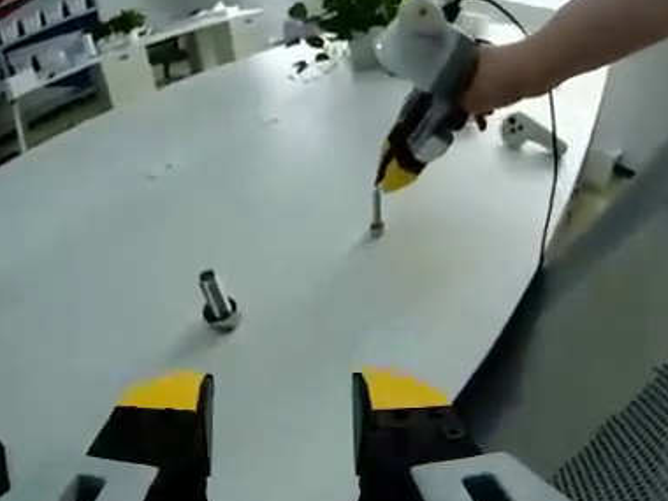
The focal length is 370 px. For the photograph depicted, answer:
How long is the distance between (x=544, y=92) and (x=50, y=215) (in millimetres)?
744

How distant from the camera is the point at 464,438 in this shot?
7.6 centimetres

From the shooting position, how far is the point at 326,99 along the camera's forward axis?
79.4cm

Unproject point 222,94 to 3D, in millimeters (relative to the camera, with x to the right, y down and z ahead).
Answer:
(-291, -416, 899)

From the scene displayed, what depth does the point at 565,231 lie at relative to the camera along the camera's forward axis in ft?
1.461

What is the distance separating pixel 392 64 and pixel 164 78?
4.112m

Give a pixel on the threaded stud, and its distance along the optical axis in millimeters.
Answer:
[377,210], 433 millimeters

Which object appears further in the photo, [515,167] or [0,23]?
[0,23]

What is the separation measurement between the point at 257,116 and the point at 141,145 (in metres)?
0.265

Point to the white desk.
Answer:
[215,169]

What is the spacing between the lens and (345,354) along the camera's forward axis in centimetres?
32.7

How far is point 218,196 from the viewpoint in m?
0.528

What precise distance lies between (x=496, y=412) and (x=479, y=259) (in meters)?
0.178

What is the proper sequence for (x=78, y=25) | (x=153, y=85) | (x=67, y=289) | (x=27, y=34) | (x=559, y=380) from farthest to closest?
(x=78, y=25)
(x=27, y=34)
(x=153, y=85)
(x=67, y=289)
(x=559, y=380)

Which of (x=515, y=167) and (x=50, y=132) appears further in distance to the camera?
(x=50, y=132)

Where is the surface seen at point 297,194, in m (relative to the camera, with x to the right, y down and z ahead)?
(-0.050, -0.079, 0.517)

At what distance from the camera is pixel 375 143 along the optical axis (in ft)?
2.036

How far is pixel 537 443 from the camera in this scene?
0.818ft

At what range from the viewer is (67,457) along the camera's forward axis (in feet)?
0.766
